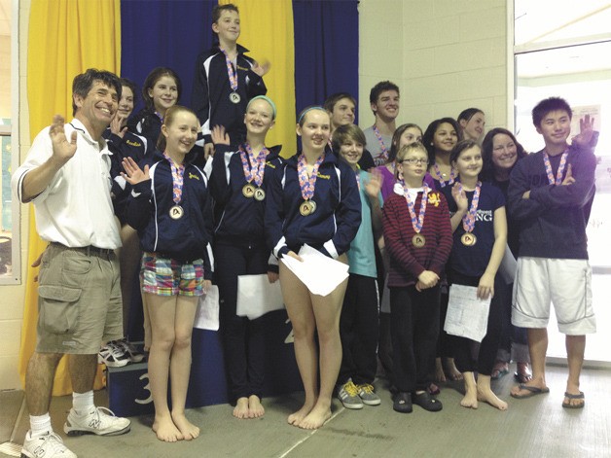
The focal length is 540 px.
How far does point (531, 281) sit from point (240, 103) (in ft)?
6.59

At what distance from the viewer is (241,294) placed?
2822mm

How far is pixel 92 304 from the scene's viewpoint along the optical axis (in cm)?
239

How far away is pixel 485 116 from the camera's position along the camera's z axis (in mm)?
4309

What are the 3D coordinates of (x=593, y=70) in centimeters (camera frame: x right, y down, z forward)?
(222, -122, 416)

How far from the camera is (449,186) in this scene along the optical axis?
3146 millimetres

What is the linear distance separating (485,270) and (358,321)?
0.76 m

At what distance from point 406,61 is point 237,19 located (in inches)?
75.0

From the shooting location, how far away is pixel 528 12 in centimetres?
428

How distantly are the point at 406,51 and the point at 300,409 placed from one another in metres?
3.21

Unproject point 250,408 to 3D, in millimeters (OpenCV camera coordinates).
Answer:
(-290, 950, 2859)

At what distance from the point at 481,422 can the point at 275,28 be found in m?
2.98

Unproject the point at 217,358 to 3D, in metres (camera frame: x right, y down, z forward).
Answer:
(-0.49, 0.72, 3.00)

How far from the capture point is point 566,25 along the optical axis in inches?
164

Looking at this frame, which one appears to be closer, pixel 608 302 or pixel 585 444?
pixel 585 444

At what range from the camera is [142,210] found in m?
2.47

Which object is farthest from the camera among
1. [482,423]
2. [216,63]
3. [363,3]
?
[363,3]

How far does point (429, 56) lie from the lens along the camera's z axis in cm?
458

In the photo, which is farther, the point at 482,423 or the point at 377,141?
the point at 377,141

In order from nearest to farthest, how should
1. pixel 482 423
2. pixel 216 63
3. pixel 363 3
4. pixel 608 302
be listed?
pixel 482 423 → pixel 216 63 → pixel 363 3 → pixel 608 302

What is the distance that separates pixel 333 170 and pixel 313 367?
3.31 ft

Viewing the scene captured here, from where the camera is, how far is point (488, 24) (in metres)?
4.32

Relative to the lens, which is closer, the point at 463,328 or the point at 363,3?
the point at 463,328
